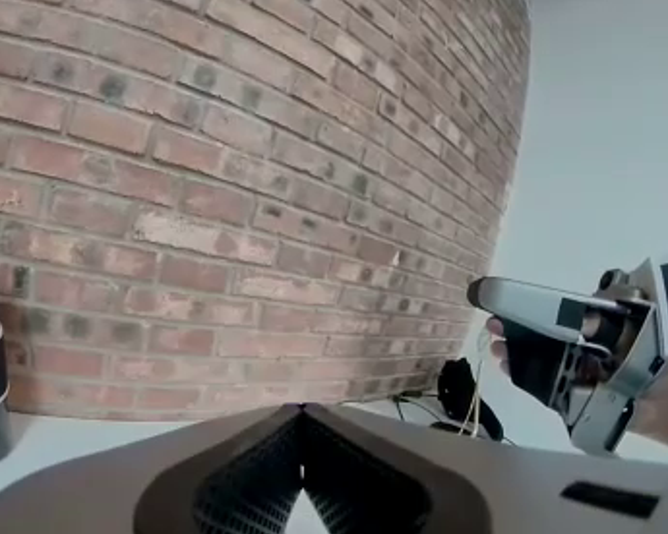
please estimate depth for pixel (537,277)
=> Roughly 915 mm.
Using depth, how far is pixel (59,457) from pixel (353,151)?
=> Roughly 713 mm.
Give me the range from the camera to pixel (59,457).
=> Roughly 264 mm.
